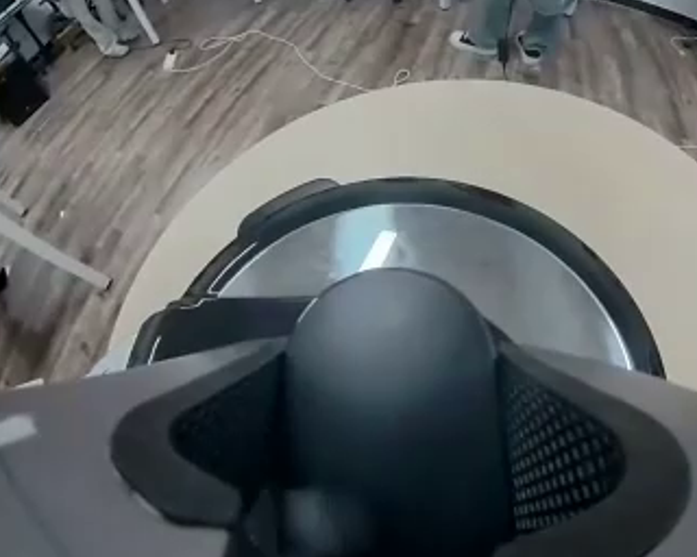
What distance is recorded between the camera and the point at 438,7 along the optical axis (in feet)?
5.642

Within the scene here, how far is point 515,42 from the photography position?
146.9cm

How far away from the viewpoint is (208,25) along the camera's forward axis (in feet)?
6.949

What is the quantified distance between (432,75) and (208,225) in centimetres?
158.7

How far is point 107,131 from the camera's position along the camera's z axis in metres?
1.833

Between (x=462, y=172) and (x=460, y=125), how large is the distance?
0.099 meters

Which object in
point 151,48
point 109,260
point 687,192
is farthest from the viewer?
point 151,48

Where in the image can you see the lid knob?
(388, 407)

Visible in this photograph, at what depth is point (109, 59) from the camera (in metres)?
2.234

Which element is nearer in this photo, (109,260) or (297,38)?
(109,260)

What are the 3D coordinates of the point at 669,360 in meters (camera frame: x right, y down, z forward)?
(0.372, 0.124, 0.295)

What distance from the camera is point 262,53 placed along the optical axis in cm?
183.1

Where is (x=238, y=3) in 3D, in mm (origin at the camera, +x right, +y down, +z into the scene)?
(-1061, -2303, 2182)

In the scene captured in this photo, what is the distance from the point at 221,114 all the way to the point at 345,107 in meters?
1.505

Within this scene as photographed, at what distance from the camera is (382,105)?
0.504 meters

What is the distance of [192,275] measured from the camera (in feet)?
1.492

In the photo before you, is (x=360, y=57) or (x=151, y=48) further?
(x=151, y=48)

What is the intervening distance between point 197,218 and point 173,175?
1357 mm
